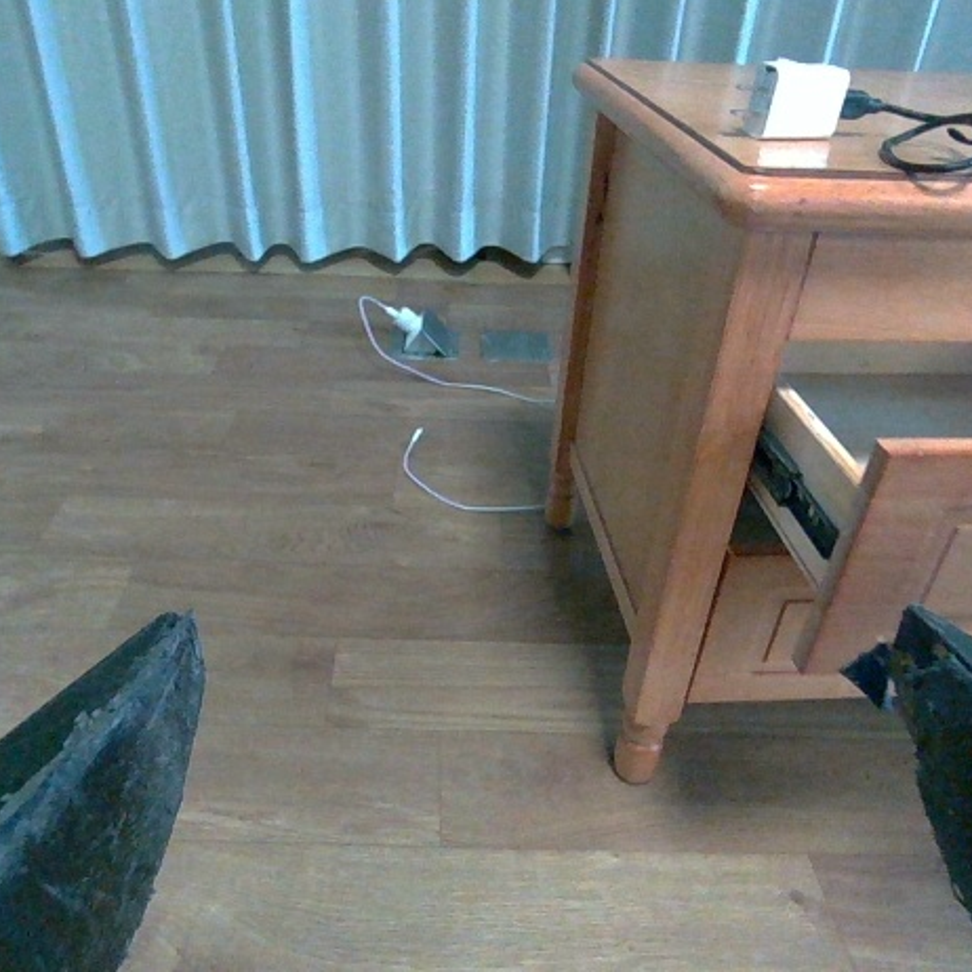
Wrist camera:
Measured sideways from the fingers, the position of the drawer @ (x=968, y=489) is twenty-three centimetres to the right.
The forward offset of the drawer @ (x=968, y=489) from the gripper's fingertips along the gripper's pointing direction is twenty-five centimetres.
